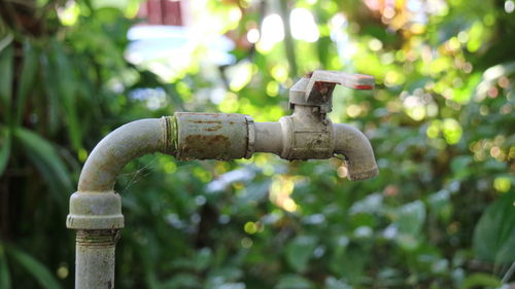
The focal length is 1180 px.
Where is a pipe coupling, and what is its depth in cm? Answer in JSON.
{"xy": [214, 136], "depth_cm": 68.1}
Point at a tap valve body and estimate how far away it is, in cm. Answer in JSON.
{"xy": [314, 113], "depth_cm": 70.1}
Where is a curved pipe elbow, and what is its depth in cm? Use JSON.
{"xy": [124, 151], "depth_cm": 67.9}
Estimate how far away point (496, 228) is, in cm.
88.8
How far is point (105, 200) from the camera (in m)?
0.68
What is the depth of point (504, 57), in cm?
99.3
